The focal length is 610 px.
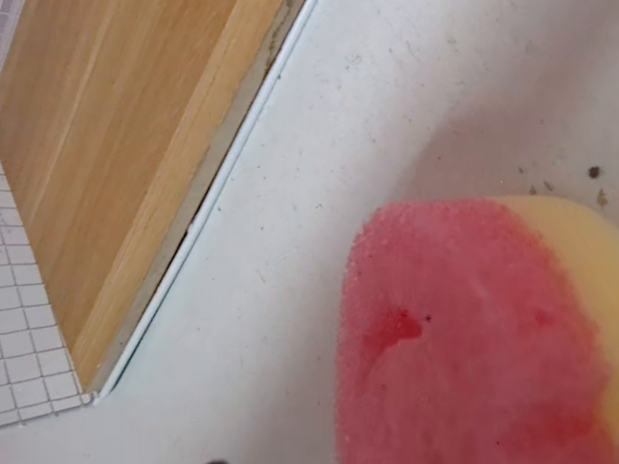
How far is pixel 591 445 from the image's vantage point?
0.087m

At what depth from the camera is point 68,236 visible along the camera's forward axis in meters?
0.348

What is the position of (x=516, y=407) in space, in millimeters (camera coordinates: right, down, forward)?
(32, 25, 91)

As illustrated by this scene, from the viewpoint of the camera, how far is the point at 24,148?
1.276ft

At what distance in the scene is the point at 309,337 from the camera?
0.233 metres

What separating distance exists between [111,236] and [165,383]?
0.067 metres

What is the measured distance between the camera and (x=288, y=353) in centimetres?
24.3

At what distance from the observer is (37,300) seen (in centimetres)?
41.5

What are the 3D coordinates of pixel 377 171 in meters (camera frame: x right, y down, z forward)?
(0.024, -0.019, 0.203)

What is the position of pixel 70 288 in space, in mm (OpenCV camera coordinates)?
(-109, 23, 346)

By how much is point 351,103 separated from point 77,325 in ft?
0.636

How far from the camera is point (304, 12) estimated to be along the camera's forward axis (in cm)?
22.3

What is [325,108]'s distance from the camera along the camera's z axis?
221 mm

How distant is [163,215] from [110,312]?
0.202 ft

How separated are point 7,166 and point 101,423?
0.493 feet

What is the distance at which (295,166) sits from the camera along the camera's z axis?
0.235m
